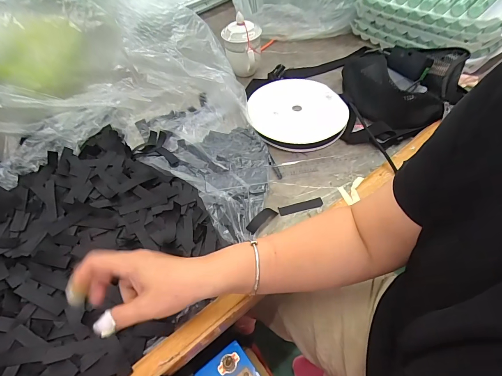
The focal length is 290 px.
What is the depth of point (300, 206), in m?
0.461
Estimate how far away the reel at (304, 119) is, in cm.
57.6
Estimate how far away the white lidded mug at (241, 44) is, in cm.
64.0
